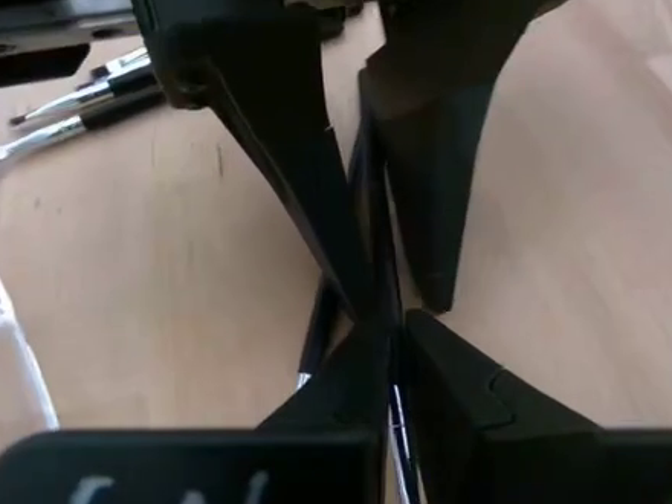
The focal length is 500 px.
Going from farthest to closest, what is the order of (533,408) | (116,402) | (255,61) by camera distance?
(116,402) > (255,61) > (533,408)

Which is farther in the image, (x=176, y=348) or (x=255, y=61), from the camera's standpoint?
(x=176, y=348)

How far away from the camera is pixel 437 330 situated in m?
0.091

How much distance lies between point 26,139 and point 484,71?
158mm

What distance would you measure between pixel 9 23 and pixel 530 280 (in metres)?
0.131

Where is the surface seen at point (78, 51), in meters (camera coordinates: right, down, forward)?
(-0.058, -0.045, 0.112)

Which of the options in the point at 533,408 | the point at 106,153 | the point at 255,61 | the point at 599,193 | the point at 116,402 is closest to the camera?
the point at 533,408

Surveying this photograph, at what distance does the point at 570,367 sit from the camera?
0.407ft

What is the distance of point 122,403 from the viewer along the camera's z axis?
0.127 m

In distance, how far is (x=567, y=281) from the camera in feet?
0.449

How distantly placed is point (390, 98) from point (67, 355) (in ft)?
0.360

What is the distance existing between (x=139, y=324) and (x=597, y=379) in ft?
0.401

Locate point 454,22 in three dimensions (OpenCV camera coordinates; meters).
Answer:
(0.025, -0.048, 0.103)

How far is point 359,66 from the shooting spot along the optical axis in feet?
0.635

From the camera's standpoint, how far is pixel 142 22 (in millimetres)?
91

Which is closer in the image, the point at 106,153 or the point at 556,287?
the point at 556,287

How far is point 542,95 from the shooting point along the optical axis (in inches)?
7.03

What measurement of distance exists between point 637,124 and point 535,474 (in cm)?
16.4

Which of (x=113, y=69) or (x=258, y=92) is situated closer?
(x=258, y=92)

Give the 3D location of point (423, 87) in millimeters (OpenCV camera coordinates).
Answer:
(21, -38, 114)

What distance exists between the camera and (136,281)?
5.78 inches

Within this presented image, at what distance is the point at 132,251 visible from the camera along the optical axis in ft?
0.501

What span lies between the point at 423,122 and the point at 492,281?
5.1cm
